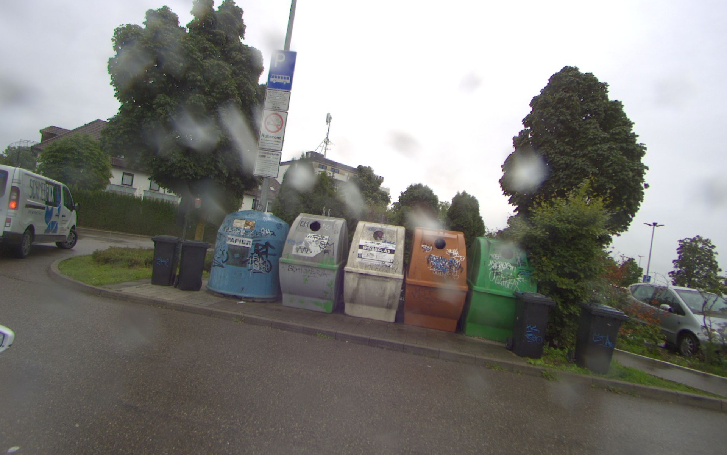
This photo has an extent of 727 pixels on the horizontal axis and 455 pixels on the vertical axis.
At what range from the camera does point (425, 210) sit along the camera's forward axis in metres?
49.9

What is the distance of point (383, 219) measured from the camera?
8653mm

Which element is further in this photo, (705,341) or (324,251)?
(705,341)

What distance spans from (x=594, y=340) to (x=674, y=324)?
5.69m

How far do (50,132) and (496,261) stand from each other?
5886cm

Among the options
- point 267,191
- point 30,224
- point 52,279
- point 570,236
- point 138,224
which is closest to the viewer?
point 570,236

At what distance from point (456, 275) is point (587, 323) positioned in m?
1.97

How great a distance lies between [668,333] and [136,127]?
14.1 m

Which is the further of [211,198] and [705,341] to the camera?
[211,198]

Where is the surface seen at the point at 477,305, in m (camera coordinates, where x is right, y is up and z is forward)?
(1.84, -1.07, 6.10)

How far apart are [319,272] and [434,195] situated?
156ft

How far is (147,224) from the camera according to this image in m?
30.1

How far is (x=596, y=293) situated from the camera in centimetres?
613

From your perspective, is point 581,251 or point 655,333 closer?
point 581,251

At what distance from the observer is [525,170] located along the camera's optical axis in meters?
11.7

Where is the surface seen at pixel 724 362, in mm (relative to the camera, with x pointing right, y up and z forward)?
(6922, -2313, 7202)

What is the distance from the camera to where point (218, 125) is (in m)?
9.31

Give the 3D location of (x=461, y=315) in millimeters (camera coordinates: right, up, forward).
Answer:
(1625, -1256, 6280)

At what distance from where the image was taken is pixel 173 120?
883 centimetres

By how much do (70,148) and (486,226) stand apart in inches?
1411

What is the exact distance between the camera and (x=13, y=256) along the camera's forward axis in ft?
25.6

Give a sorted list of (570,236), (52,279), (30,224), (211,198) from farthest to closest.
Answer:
(211,198)
(30,224)
(52,279)
(570,236)

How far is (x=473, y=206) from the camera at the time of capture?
8.27 meters
